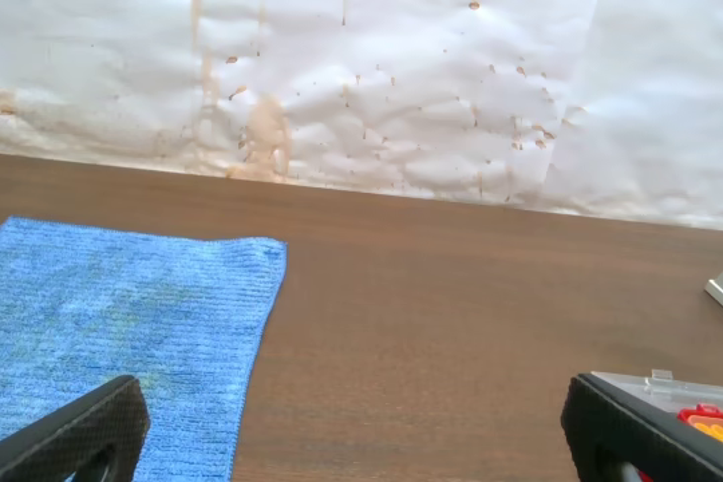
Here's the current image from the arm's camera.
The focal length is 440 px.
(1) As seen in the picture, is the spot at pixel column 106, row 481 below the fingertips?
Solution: Yes.
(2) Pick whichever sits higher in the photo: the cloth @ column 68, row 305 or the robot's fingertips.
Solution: The cloth @ column 68, row 305.
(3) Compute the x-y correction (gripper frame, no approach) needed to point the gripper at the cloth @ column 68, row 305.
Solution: 23.8 cm left, 12.8 cm down.
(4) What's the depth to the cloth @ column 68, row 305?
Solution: Approximately 35.0 cm.
